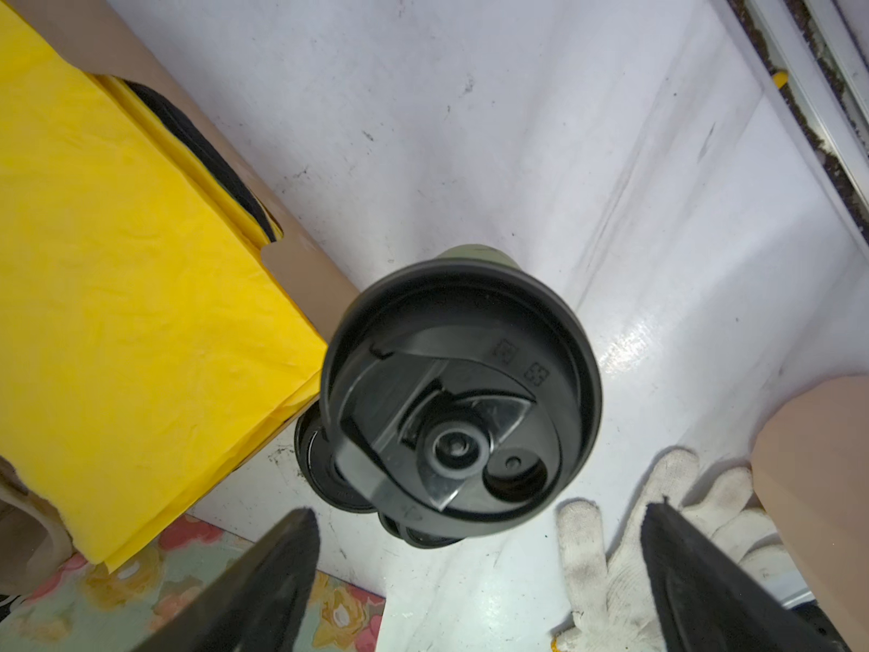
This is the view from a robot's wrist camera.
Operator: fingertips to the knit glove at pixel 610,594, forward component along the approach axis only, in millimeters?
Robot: roughly 98 millimeters
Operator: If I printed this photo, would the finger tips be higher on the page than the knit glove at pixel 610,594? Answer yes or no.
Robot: yes
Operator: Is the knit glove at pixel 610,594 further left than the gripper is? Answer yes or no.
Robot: no
